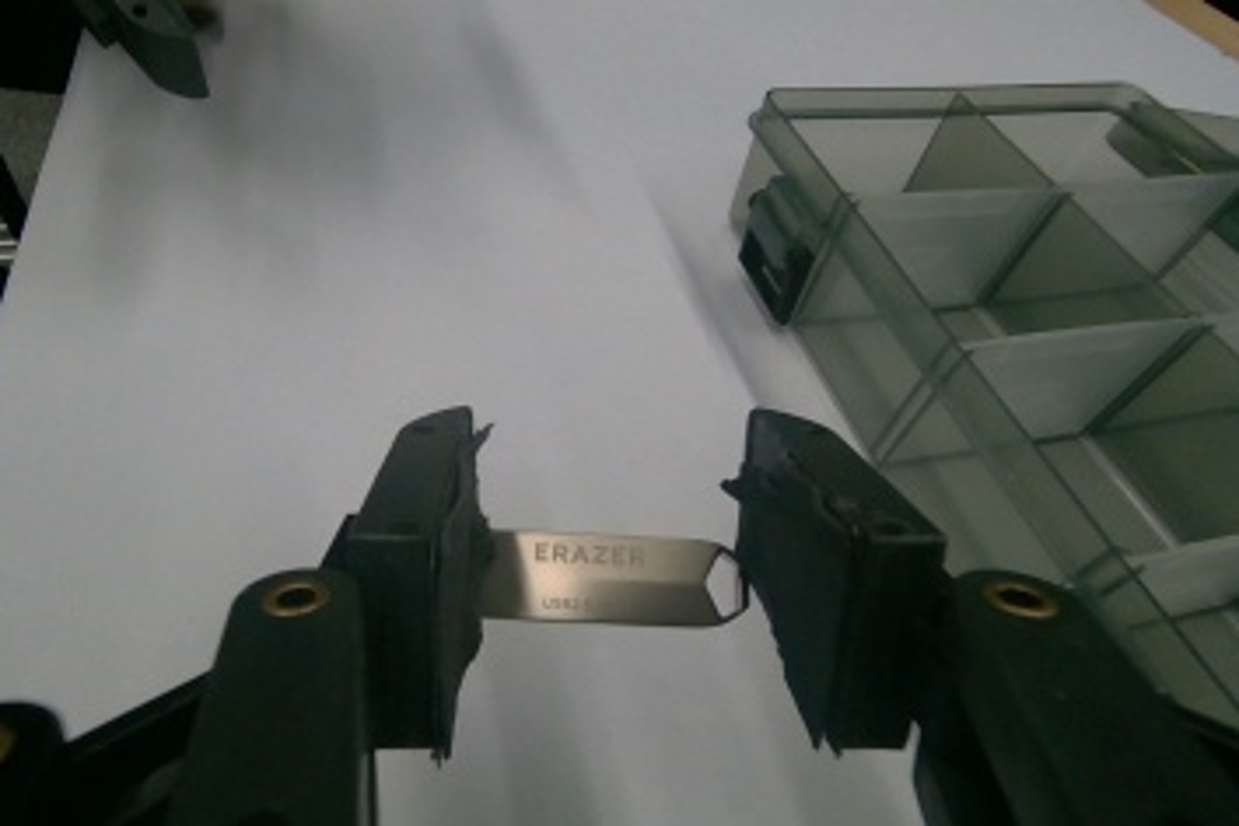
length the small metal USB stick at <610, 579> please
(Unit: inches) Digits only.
1.0
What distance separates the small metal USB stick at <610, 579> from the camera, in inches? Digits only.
3.4
